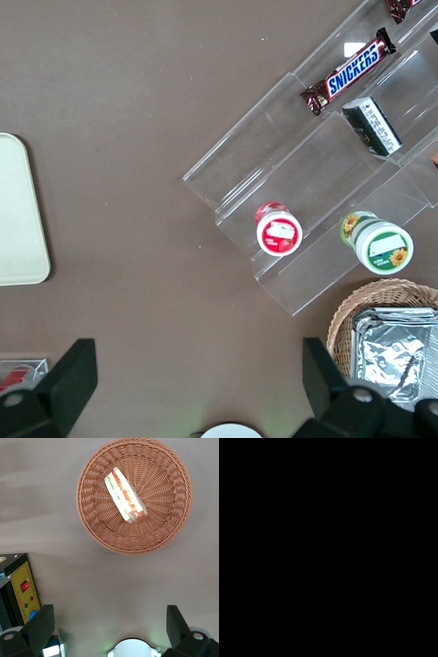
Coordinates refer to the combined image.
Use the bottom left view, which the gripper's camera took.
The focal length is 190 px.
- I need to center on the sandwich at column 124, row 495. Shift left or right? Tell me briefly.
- Right, no doubt.
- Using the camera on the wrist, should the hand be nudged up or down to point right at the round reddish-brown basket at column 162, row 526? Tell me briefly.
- The answer is up.
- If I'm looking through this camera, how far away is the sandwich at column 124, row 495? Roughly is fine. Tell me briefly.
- Its depth is about 439 mm.
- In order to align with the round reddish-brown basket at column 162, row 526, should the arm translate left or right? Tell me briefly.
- For the round reddish-brown basket at column 162, row 526, it's right.
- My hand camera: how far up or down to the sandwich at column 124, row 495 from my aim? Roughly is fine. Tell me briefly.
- Move 122 mm up.
